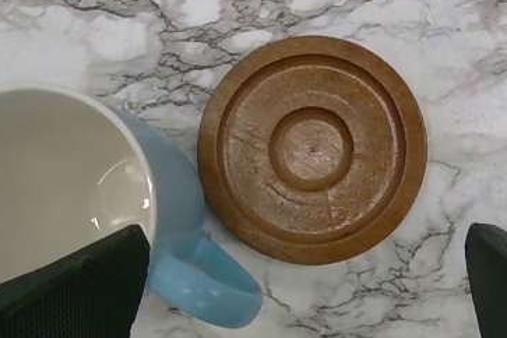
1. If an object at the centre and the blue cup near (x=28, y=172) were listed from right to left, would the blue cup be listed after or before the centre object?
after
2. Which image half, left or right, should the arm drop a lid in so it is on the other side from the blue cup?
right
